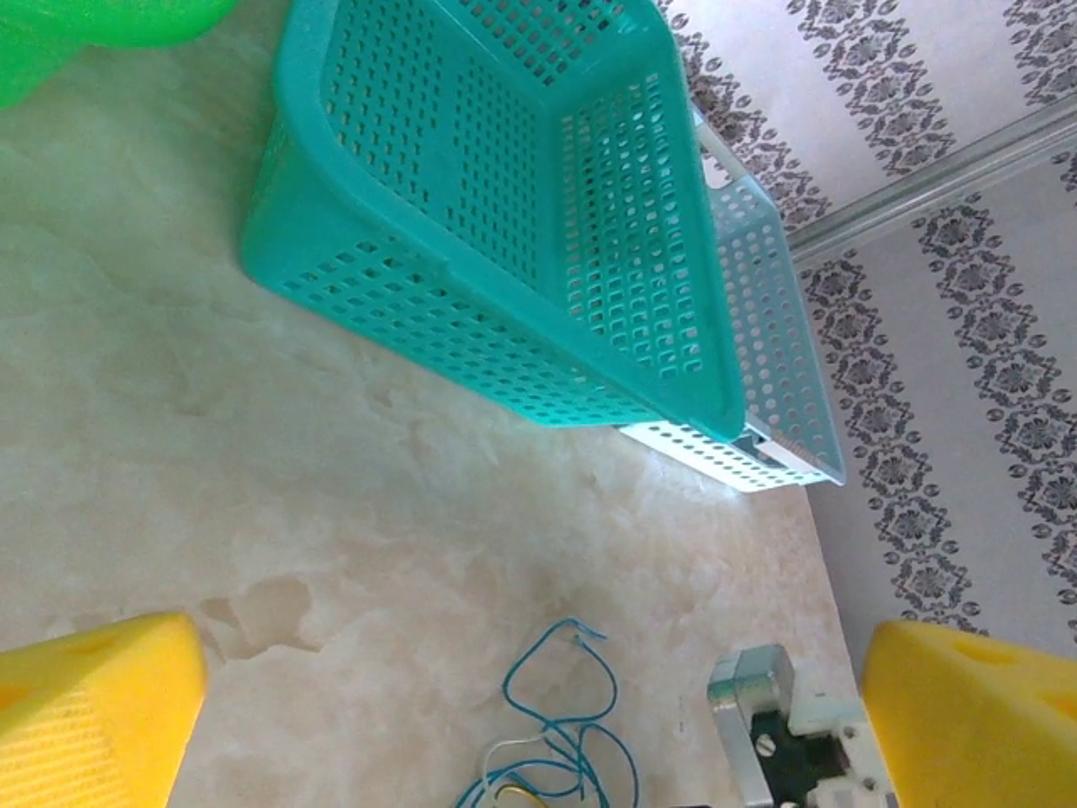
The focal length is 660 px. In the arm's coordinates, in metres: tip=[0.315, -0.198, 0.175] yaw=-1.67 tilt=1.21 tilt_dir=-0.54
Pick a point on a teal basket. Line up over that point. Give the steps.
Teal basket: pixel (480, 194)
Where the gripper would land: (98, 727)
Offset right in the picture ~ 0.113 m
Offset up in the picture ~ 0.308 m
Picture right, in the arm's axes = (cos(yaw), sin(yaw)) = (cos(-1.67), sin(-1.67)) = (-0.099, -0.995)
Picture up, in the arm's axes = (-sin(yaw), cos(yaw)) = (0.995, -0.099)
Move = offset right * picture right + offset up * picture up = 0.113 * (-0.099, -0.995) + 0.308 * (0.995, -0.099) = (0.295, -0.143) m
Goal = tip + move = (0.315, -0.198) + (0.295, -0.143) = (0.610, -0.341) m
Distance to move = sqrt(0.295**2 + (-0.143)**2) = 0.328 m
Lined up before moving (within 0.02 m)? 0.328 >= 0.02, so no
